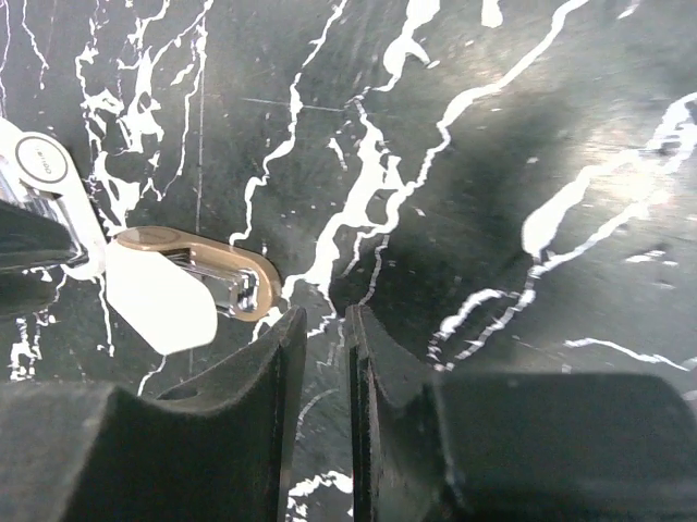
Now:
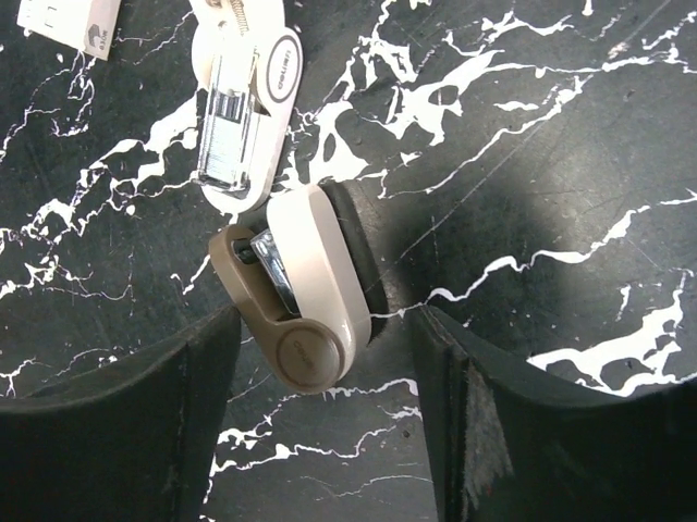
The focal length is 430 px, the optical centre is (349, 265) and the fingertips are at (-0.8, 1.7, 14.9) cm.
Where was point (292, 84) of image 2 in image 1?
[64, 165]
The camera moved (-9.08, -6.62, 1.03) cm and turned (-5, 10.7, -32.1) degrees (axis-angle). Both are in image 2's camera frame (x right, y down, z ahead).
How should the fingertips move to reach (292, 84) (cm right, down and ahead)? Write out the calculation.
Match in image 1: (64, 165)
Lens distortion: small
Corrected for the turn = (64, 165) rotated by (5, -10.7, 32.1) degrees = (53, -80)
Disparity in x = 53 - 292 = -239 px
Pixels from centre = 53 - 349 = -296 px
Depth = (focal length · move right - pixels from centre · move ahead) / disparity = (430 · (-9.08) - (-296) · 1.03) / (-239) = (-3904.4 - (-304.88)) / (-239) = -3599.52 / (-239) = 15.1 cm
Right of the camera = (x - centre x) · depth / focal length = (292 - 349) · 15.1 / 430 = -2.0 cm
Down from the camera = (y - centre y) · depth / focal length = (84 - 265) · 15.1 / 430 = -6.4 cm
Offset = (right, down, depth) - fingertips = (-2.0, -6.4, 15.1) - (-0.8, 1.7, 14.9) = (-1.2, -8.1, 0.2) cm
Is that point where the fingertips would close? no
